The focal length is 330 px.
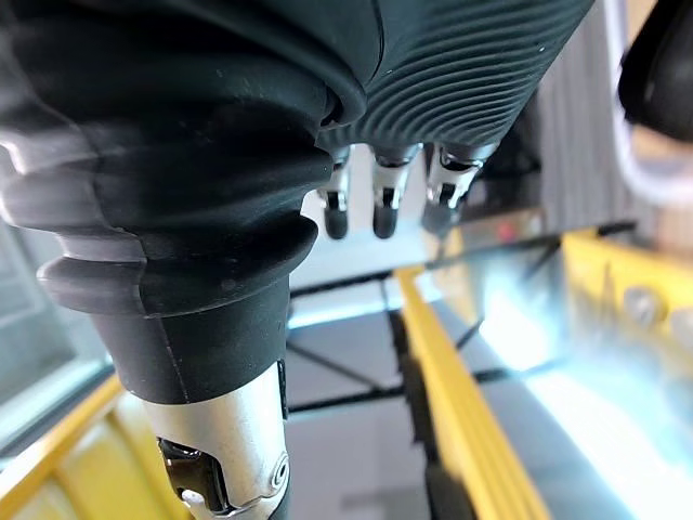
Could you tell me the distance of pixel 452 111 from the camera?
9.1cm

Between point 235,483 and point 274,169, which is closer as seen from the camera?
point 274,169

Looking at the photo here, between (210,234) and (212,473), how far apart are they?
0.195ft

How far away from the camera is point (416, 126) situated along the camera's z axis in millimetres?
95

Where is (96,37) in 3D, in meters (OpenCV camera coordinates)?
(-0.029, -0.029, 0.039)

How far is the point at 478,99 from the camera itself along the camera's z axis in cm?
8.8

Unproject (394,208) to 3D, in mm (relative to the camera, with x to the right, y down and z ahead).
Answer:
(33, -37, 185)

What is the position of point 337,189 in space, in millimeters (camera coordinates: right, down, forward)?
(0, -42, 162)

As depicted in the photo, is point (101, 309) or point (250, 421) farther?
point (250, 421)

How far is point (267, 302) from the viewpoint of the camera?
7.1 cm

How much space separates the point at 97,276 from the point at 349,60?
57 mm

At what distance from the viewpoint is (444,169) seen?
15.5 centimetres

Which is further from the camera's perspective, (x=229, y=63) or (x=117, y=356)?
(x=117, y=356)

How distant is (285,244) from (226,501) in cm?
6.6

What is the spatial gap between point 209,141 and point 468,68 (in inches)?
2.48

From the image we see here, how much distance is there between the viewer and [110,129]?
0.149 feet

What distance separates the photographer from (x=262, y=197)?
5.5cm

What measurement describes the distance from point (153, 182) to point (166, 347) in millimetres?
33

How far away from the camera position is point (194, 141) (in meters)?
0.049

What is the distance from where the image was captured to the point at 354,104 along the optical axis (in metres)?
0.065

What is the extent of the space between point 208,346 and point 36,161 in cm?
4.1
